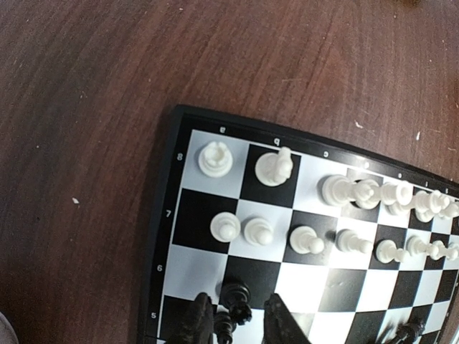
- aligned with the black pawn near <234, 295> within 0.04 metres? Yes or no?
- yes
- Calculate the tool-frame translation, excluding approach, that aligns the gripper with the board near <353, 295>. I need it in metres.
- Move the gripper 0.077 metres to the right and 0.040 metres down.
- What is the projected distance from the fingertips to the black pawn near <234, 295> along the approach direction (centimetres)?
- 2.0 centimetres along the approach axis.
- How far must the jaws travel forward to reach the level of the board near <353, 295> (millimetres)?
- Around 30 millimetres to go.
